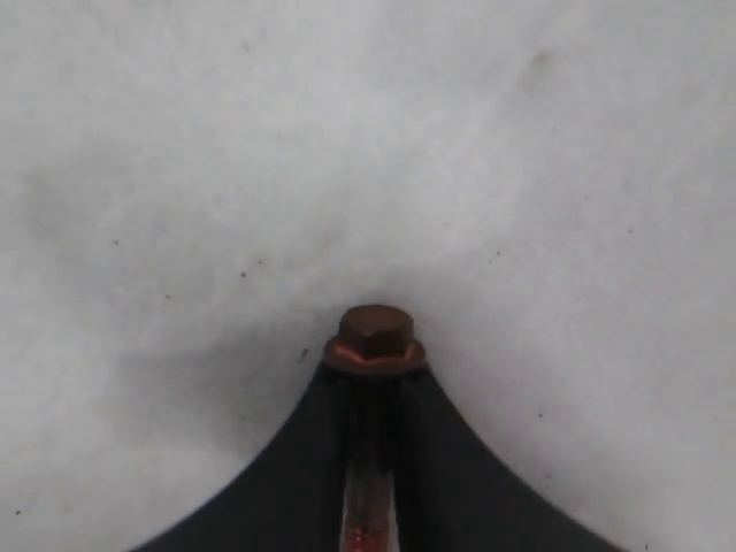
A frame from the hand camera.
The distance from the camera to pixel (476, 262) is 5.0 inches.
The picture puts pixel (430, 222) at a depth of 4.8 inches.
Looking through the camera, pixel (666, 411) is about 5.6 inches away.
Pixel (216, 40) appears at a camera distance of 4.3 inches.
